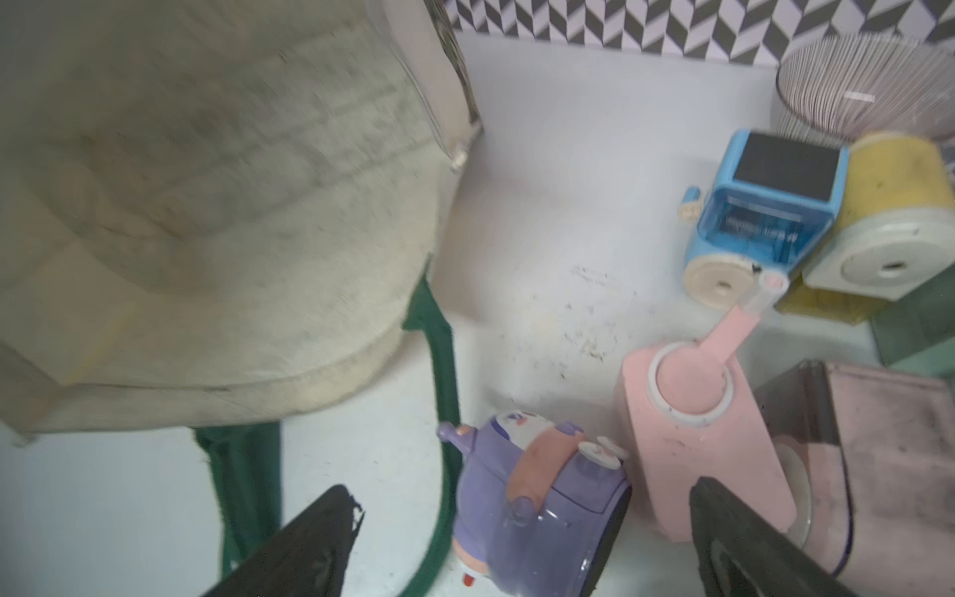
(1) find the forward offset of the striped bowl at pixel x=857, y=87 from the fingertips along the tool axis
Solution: 24.2 centimetres.
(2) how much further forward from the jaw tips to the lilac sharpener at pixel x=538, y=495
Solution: 2.3 centimetres.
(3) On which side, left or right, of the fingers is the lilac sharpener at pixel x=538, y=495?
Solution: Right.
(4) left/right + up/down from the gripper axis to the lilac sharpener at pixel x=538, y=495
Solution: 1.5 centimetres right and 3.2 centimetres down.
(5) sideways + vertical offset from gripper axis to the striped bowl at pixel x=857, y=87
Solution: 28.2 centimetres right and 11.2 centimetres up.
